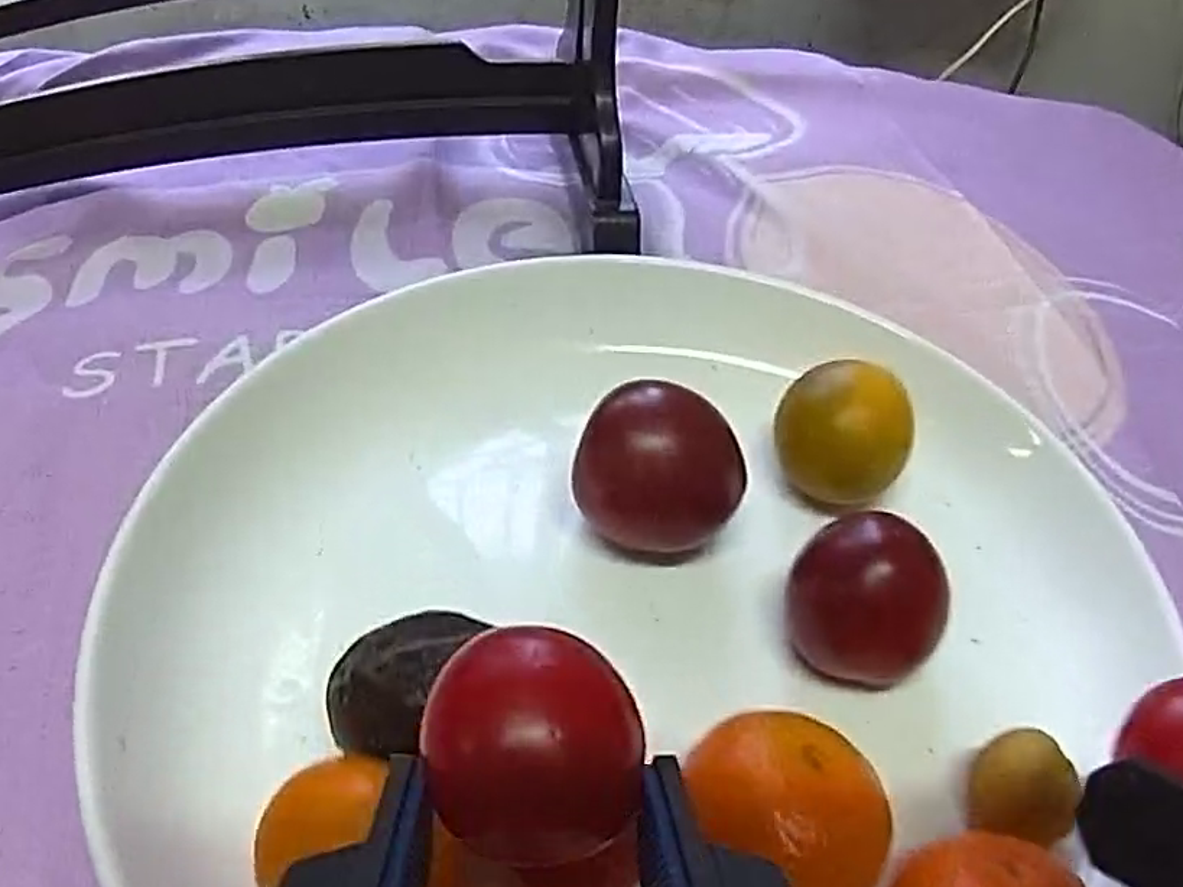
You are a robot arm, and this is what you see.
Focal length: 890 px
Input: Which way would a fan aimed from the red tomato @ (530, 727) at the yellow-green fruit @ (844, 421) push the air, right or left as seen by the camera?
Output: right
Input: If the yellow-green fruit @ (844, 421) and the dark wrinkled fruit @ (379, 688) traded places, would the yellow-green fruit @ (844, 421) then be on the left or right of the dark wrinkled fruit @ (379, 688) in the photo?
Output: left
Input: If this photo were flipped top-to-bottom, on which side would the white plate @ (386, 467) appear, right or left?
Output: left
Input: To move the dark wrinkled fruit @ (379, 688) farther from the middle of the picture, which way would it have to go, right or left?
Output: left
